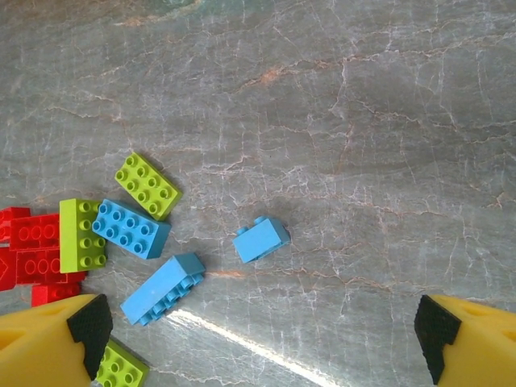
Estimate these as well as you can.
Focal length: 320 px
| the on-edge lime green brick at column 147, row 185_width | 3.2 centimeters. |
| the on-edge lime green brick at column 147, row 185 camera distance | 27.6 centimeters. |
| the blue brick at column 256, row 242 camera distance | 22.2 centimeters. |
